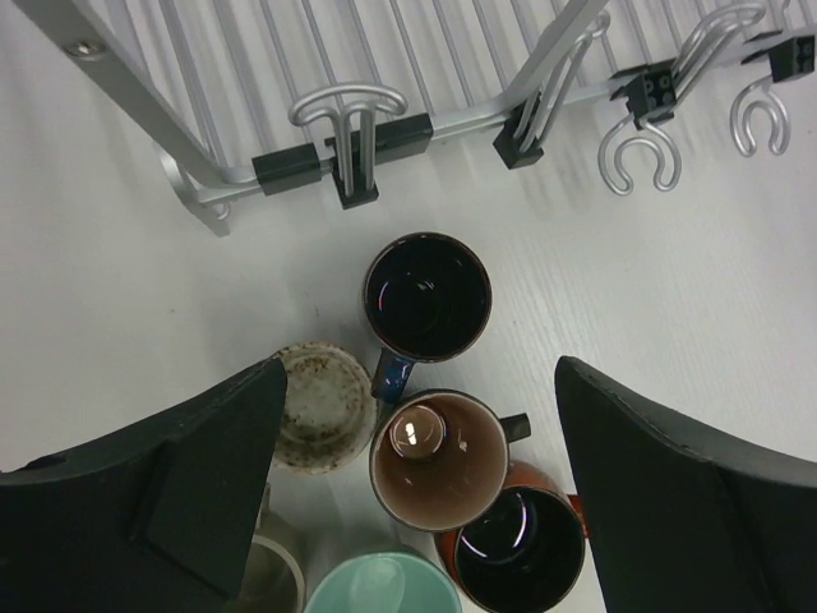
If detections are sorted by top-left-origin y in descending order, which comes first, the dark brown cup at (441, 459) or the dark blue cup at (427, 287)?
The dark brown cup.
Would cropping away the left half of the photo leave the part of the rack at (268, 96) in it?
No.
